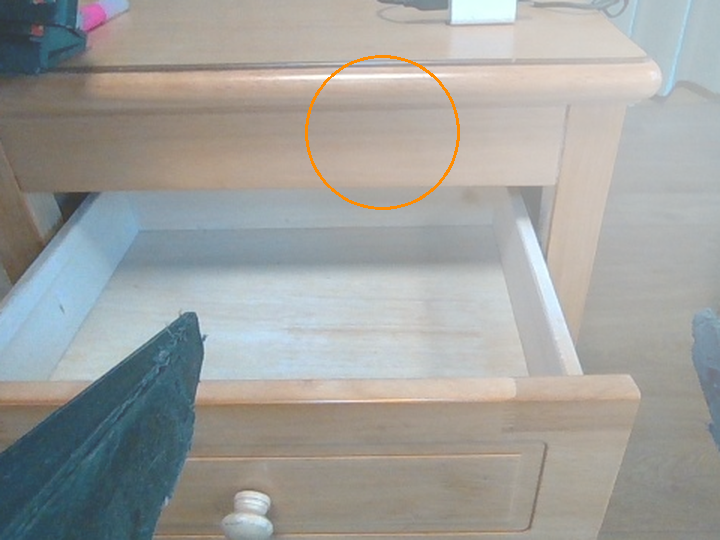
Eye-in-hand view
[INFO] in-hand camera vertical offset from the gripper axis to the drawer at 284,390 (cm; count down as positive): 14.3
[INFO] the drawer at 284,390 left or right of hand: left
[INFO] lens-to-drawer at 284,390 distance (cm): 27.0
